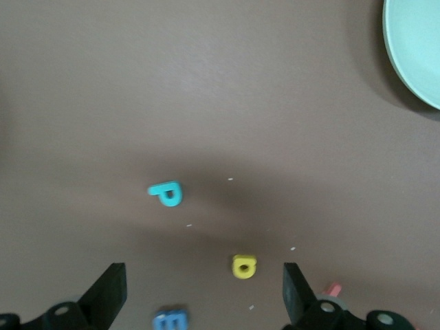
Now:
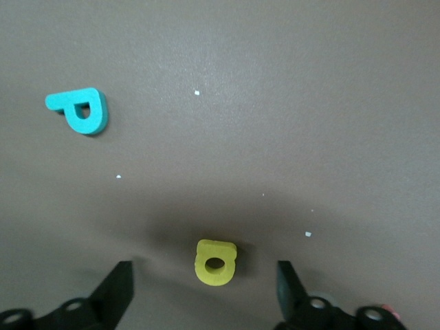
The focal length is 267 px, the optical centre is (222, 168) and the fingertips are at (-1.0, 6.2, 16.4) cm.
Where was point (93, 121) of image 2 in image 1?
[175, 200]
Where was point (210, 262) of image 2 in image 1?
[241, 267]
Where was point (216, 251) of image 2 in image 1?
[245, 261]
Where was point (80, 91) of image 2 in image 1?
[167, 184]
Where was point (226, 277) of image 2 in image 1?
[250, 274]
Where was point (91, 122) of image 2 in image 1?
[174, 201]
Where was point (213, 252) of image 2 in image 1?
[243, 262]
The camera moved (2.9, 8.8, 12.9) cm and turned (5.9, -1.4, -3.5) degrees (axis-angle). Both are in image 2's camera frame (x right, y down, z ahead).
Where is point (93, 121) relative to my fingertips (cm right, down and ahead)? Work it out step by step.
Match in image 1: (175, 200)
Lens distortion: small
With the camera's turn undone = (175, 200) rotated by (-5.9, 1.4, 3.5) degrees = (178, 225)
Parallax in y = 225 - 121 = 104 px
Pixels from centre = 225 - 168 = 57 px
Depth = (focal length * move down - pixels from centre * move ahead) / parallax = (267 * 8.8 - 57 * 12.9) / 104 = (2349.6 - 735.3) / 104 = 1614.3 / 104 = 15.5 cm
Right of the camera = (x - centre x) * depth / focal length = (93 - 222) * 15.5 / 267 = -7.5 cm
Down from the camera = (y - centre y) * depth / focal length = (121 - 168) * 15.5 / 267 = -2.7 cm
From the fingertips = (right, down, depth) - fingertips = (-7.5, -2.7, 15.5) - (-1.0, 6.2, 16.4) = (-6.5, -8.9, -0.9) cm
If I closed now, would that point be between the fingertips? no
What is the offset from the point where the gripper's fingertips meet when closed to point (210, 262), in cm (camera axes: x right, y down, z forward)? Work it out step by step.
Match in image 1: (241, 267)
Lens distortion: small
With the camera's turn undone = (241, 267) rotated by (-5.9, 1.4, 3.5) degrees = (241, 301)
Parallax in y = 301 - 262 = 39 px
Pixels from centre = 301 - 168 = 133 px
Depth = (focal length * move down - pixels from centre * move ahead) / parallax = (267 * 8.8 - 133 * 12.9) / 39 = (2349.6 - 1715.7) / 39 = 633.9 / 39 = 16.3 cm
Right of the camera = (x - centre x) * depth / focal length = (210 - 222) * 16.3 / 267 = -0.7 cm
Down from the camera = (y - centre y) * depth / focal length = (262 - 168) * 16.3 / 267 = 5.7 cm
From the fingertips = (right, down, depth) - fingertips = (-0.7, 5.7, 16.3) - (-1.0, 6.2, 16.4) = (0.3, -0.5, -0.1) cm
If I closed now, would that point be between the fingertips? yes
